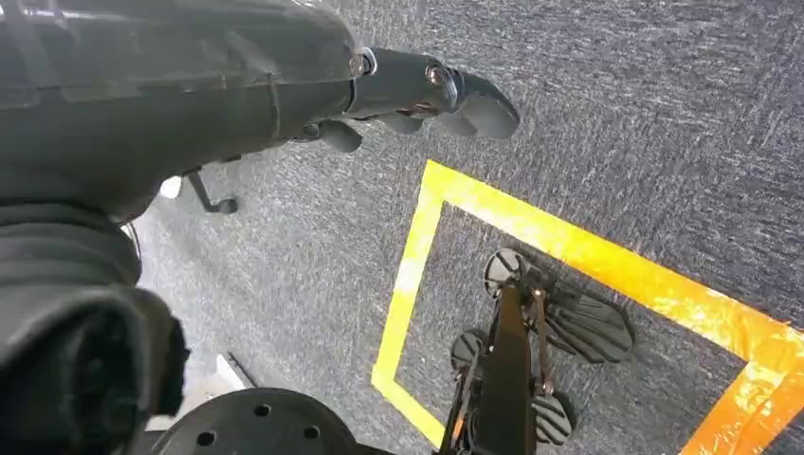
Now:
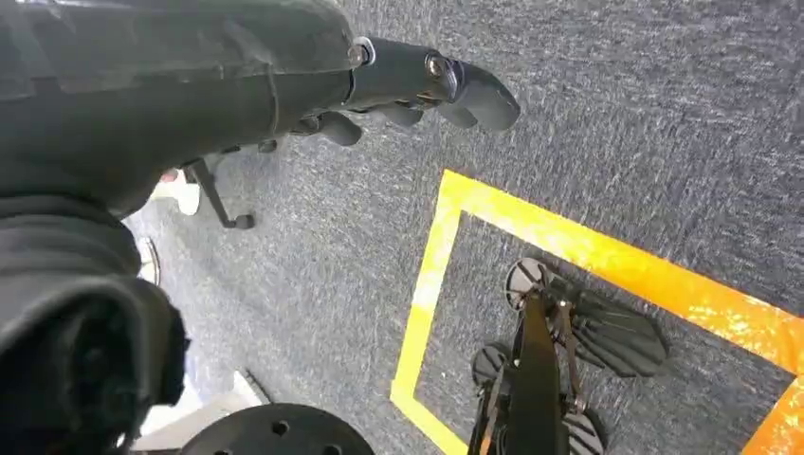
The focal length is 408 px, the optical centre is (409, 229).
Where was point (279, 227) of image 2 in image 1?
[262, 212]
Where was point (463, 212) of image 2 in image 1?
[445, 203]
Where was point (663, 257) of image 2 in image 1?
[632, 250]
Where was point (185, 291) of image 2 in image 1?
[166, 273]
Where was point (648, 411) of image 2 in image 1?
[614, 395]
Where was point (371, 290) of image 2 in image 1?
[354, 276]
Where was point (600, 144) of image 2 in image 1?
[578, 140]
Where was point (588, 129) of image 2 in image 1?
[567, 125]
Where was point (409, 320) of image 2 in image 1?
[390, 307]
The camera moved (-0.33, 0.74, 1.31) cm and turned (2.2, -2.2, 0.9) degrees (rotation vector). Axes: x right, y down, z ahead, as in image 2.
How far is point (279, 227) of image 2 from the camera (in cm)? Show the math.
In image 1: (262, 212)
Lens distortion: small
With the camera's turn undone = (262, 212) rotated by (-2.2, 2.2, -0.9) degrees = (279, 230)
Disparity in y = 230 - 227 = 3 px, too small to triangulate
Depth by eye ≈ 93.2 cm
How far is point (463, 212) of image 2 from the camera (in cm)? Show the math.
In image 1: (445, 203)
Lens distortion: small
With the camera's turn undone = (445, 203) rotated by (-2.2, 2.2, -0.9) degrees = (460, 218)
Disparity in y = 218 - 212 = 6 px, too small to triangulate
Depth by eye ≈ 65.4 cm
